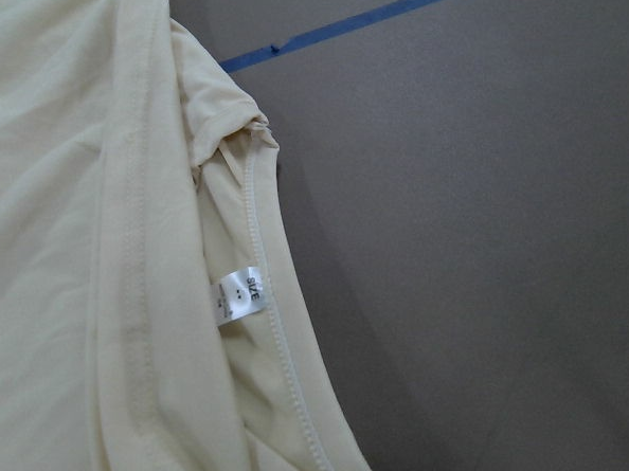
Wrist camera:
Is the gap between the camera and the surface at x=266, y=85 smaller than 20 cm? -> no
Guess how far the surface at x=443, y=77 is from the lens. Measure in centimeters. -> ~25.7 cm
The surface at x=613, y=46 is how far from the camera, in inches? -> ~9.6 in
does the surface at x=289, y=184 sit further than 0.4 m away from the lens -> no
